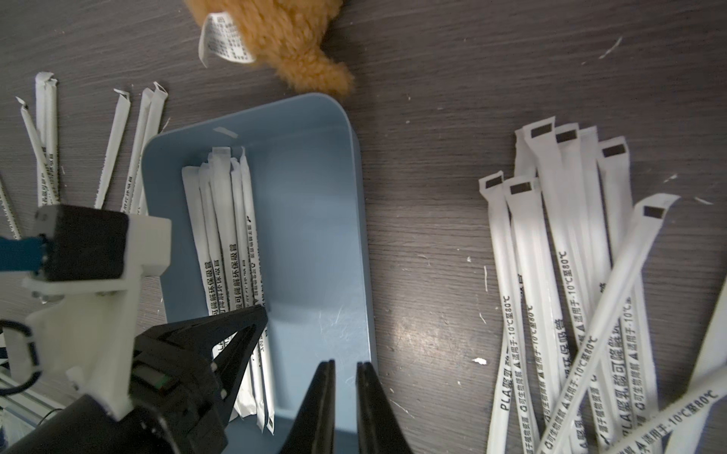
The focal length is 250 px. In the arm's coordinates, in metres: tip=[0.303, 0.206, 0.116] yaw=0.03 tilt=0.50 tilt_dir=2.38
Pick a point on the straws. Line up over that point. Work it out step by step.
Straws: pixel (220, 235)
Spot straight below the gripper: (404, 285)
Gap right in the picture ~ -0.162 m
Gap up in the picture ~ 0.027 m
Picture right, in the arm's axes = (cos(yaw), sin(yaw)) = (cos(0.03), sin(0.03)) = (1.000, 0.030)
Picture up, in the arm's axes = (-sin(yaw), cos(yaw)) = (-0.030, 1.000)
Move = gap right * picture right + gap up * picture up = -0.162 * (1.000, 0.030) + 0.027 * (-0.030, 1.000) = (-0.163, 0.022) m
New position = tip + move = (0.303, 0.206) + (-0.163, 0.022) = (0.140, 0.228) m
Distance to move = sqrt((-0.163)**2 + 0.022**2) = 0.164 m
Lined up before moving (within 0.02 m)? 0.164 >= 0.02, so no
